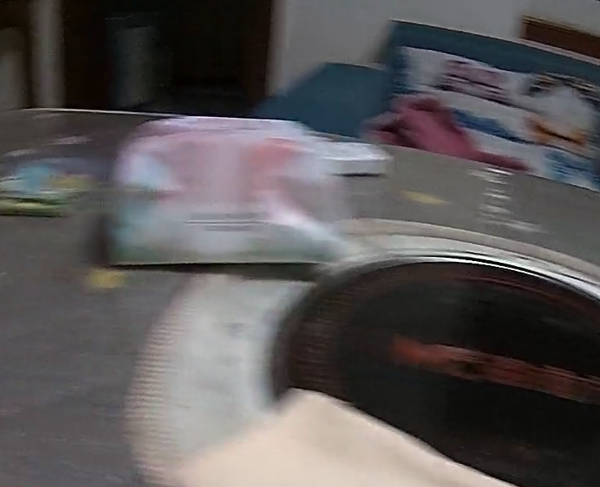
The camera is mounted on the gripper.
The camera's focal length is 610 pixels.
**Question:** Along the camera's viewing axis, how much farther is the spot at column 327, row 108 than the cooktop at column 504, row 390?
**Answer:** 101.8 cm

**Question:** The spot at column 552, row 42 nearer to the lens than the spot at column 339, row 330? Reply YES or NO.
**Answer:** NO

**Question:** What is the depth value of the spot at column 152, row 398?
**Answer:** 23.0 cm

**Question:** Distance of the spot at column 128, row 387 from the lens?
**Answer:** 23.5 cm

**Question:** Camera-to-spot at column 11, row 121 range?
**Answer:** 61.7 cm

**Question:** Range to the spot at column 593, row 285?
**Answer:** 35.7 cm

